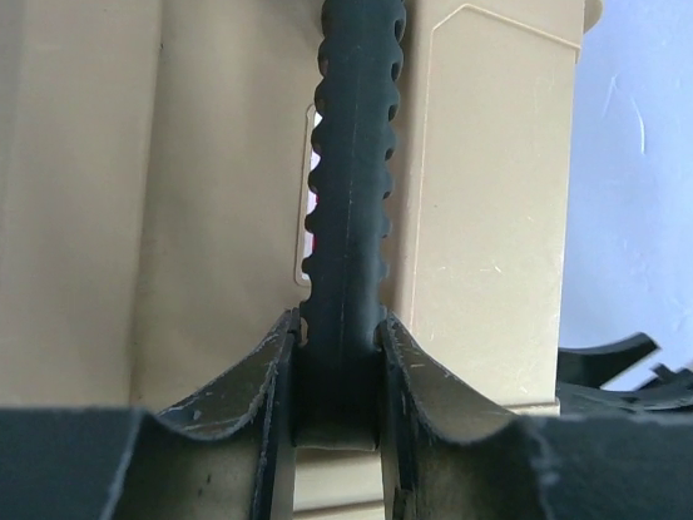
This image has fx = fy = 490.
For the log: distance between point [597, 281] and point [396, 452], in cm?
68
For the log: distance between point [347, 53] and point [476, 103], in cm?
7
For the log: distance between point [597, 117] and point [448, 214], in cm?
54
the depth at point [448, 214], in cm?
17
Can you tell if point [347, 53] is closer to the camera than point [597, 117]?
yes
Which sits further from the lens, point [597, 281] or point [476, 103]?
point [597, 281]
